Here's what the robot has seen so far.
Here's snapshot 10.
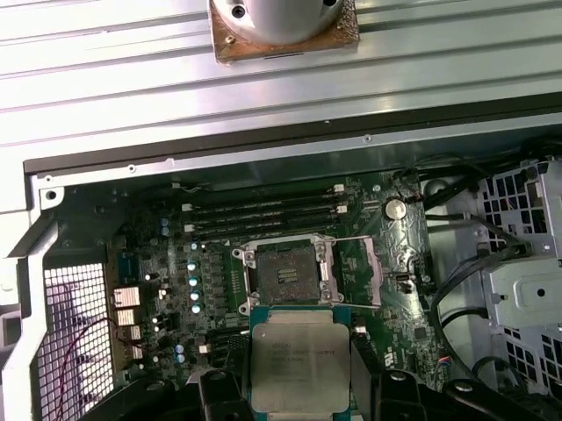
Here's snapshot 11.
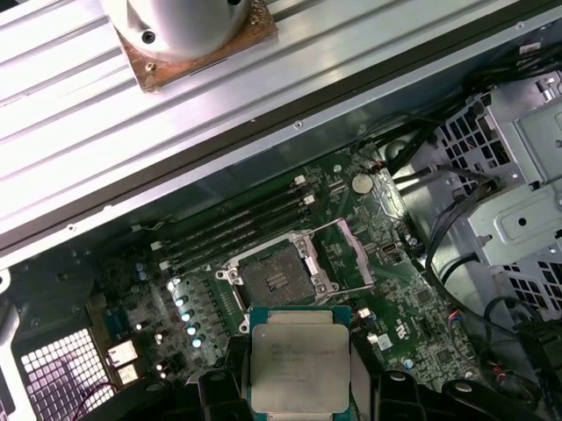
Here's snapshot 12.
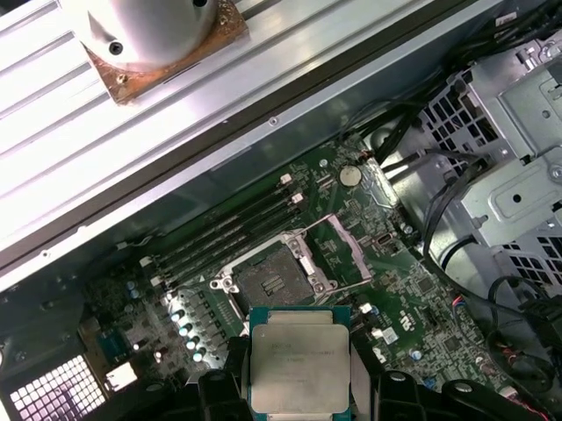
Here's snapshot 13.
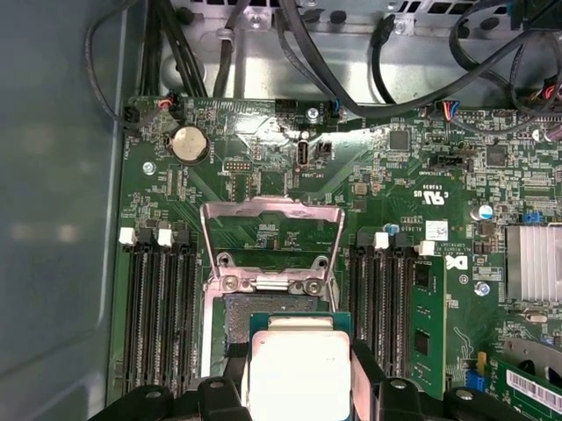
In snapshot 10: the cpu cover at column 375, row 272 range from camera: 34.2 cm
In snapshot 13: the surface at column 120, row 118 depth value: 18.3 cm
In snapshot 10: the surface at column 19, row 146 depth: 36.6 cm
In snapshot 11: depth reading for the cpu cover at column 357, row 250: 28.4 cm
